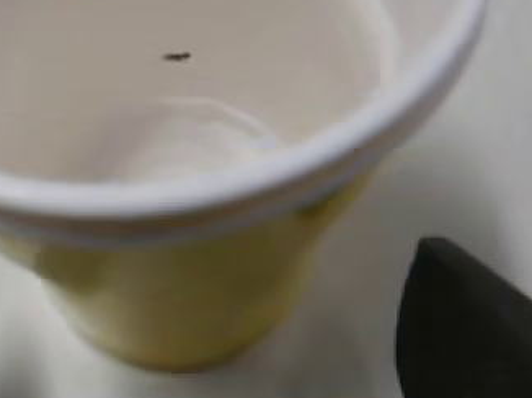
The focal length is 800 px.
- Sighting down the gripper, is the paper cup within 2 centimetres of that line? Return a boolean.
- False
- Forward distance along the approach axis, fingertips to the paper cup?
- 3.1 centimetres.
